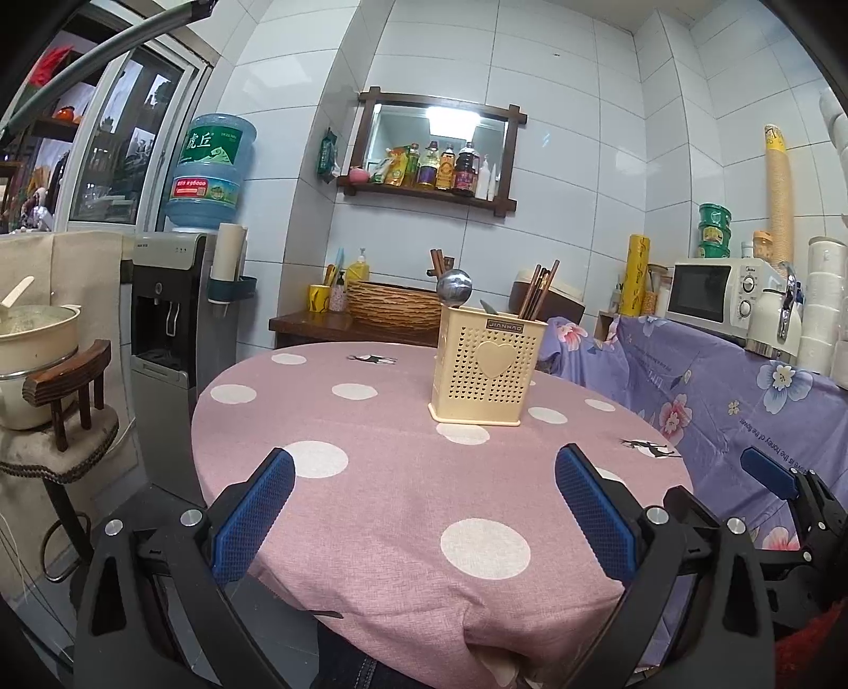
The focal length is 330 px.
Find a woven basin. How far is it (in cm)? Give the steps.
Position in the image: (396, 307)
Opposite edges: (390, 328), (396, 285)
Size in the image = √((396 - 390)² + (328 - 285)²) = 43 px
Actual size ≈ 13.5 cm
Depth = focal length × actual size / size in the image = 330 × 13.5 / 43 = 103.6 cm
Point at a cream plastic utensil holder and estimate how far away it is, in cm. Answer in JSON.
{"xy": [487, 355], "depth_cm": 42.2}
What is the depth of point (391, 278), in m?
1.38
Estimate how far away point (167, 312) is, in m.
0.77
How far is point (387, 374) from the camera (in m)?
0.61
